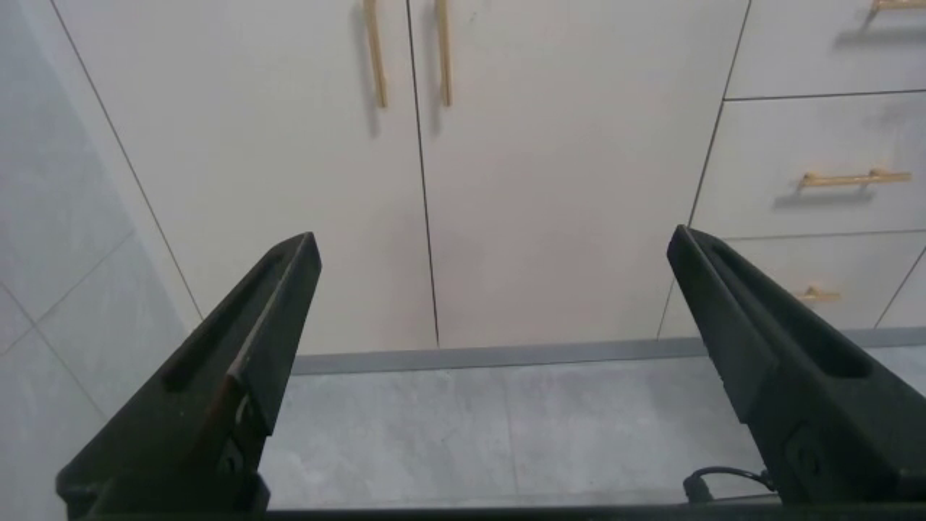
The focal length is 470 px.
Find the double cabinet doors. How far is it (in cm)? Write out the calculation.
Location: (413, 172)
Edges: (138, 177), (698, 177)
Size in the image = 698 - 138 = 560 px
Real size ≈ 77.4 cm
Distance = focal length × real size / size in the image = 470 × 77.4 / 560 = 65.0 cm
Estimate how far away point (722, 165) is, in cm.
66.8
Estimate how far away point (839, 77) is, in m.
0.602
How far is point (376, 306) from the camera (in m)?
0.789
